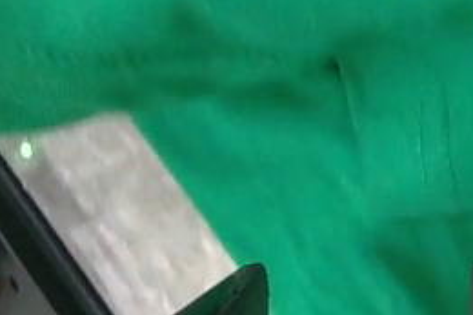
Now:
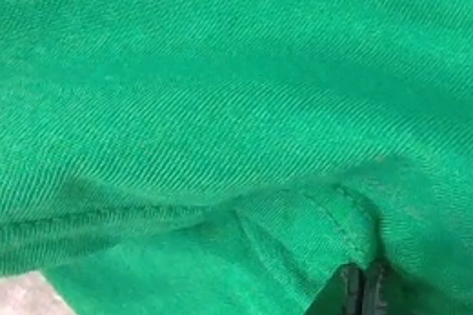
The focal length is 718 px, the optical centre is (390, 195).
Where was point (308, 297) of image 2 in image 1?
[402, 169]
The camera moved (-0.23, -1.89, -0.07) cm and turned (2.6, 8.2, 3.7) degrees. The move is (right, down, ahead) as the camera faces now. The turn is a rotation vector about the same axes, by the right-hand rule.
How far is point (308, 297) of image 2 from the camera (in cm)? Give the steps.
Same point in image 1: (402, 169)
Lens distortion: small
With the camera's turn undone = (402, 169) rotated by (-2.6, -8.2, -3.7) degrees = (298, 204)
Shift in y = 204 - 297 = -93 px
Pixels from centre = 204 - 195 = 9 px
Depth = (focal length · move down - pixels from centre · move ahead) / shift = (718 · (-1.89) - 9 · (-0.07)) / (-93) = (-1357.02 - (-0.63)) / (-93) = -1356.39 / (-93) = 14.6 cm
